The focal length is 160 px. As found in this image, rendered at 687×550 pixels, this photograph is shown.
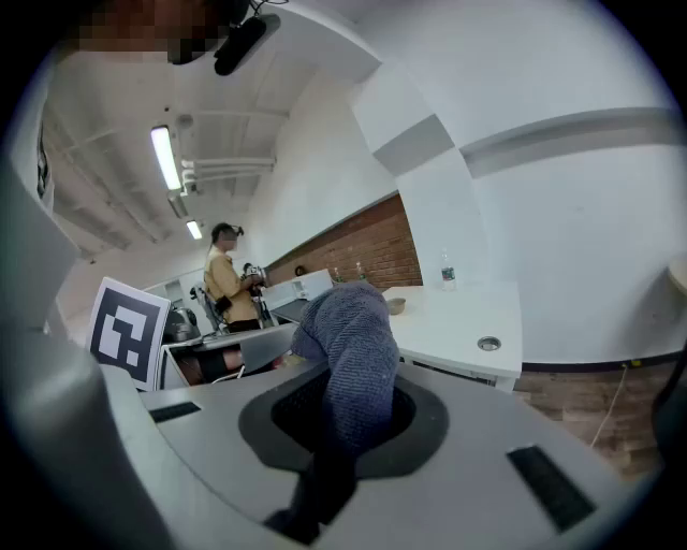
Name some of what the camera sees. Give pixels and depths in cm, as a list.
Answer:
- cloth (350, 334): 8.4 cm

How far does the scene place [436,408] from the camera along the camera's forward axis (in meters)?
0.047

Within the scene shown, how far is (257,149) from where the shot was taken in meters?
1.988

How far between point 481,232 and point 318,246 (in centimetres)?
175.2

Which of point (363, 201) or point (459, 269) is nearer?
point (459, 269)

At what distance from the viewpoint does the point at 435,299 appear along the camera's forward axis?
0.735 m

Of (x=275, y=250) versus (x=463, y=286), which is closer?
(x=463, y=286)

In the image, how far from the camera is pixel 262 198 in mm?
2715

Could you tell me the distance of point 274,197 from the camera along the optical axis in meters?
2.317

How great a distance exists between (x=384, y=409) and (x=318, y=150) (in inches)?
72.11

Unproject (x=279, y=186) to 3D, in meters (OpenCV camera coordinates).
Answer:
(-1.000, -1.311, 2.086)

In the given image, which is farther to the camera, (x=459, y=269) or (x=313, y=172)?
(x=313, y=172)

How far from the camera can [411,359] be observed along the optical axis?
456 mm

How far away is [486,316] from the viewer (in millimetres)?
445

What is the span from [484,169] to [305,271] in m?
2.428

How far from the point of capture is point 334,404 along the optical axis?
0.064m

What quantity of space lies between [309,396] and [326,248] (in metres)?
1.907

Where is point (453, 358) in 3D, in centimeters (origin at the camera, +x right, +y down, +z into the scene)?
(27.8, 21.7, 35.4)
